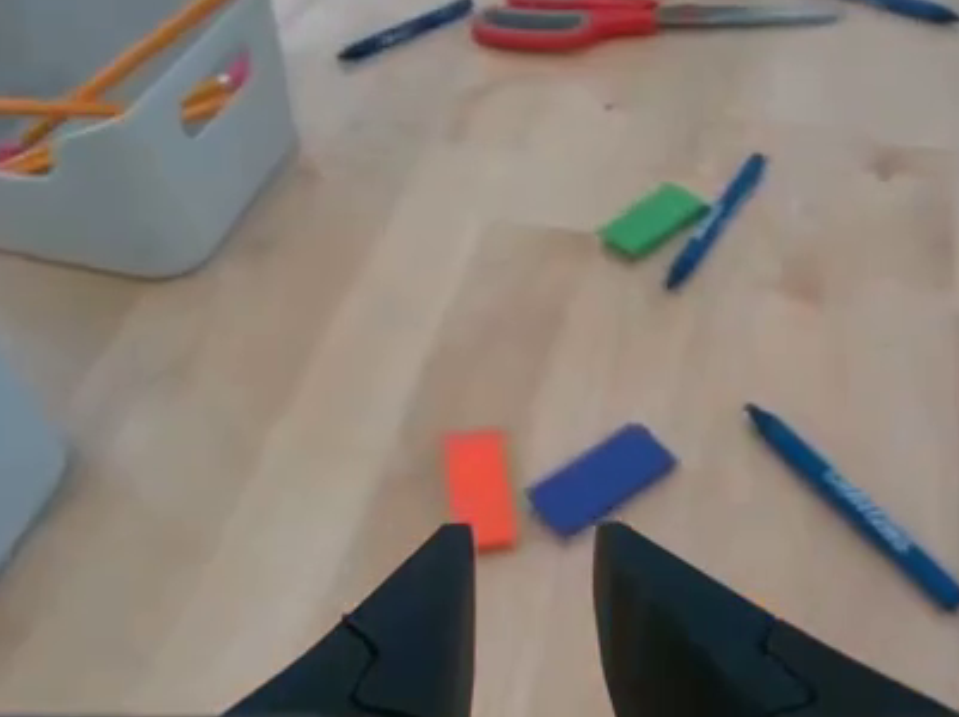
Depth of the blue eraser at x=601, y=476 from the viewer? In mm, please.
258 mm.
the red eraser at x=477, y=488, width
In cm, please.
2.2 cm.
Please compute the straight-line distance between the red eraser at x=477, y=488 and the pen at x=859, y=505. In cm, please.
12.0 cm.
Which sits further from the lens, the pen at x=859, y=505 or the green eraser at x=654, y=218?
The green eraser.
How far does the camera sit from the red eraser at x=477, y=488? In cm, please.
25.9 cm.
